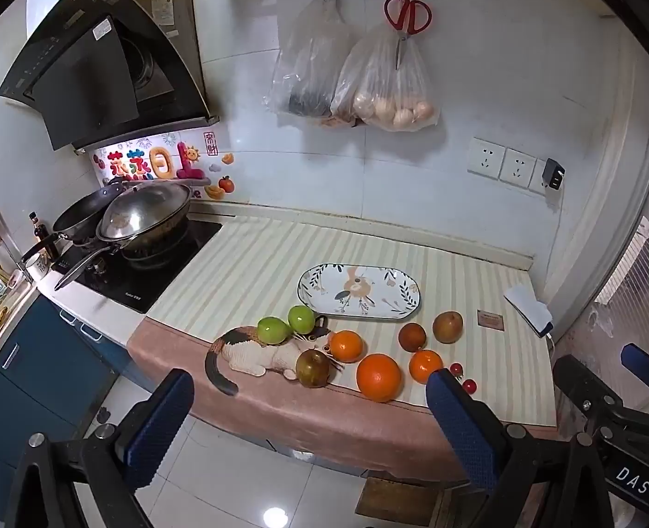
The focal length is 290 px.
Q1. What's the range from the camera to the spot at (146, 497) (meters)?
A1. Its depth is about 0.760 meters.

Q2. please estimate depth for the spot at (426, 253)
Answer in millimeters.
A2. Around 777 millimeters.

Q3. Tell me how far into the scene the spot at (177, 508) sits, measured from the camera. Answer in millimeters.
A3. It's about 754 millimeters away.

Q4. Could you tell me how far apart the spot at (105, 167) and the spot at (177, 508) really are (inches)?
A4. Straight line: 61.8 inches.

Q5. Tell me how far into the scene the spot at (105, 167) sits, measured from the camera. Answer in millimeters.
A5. I'd estimate 967 millimeters.

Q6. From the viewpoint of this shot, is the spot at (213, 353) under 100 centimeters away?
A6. Yes.

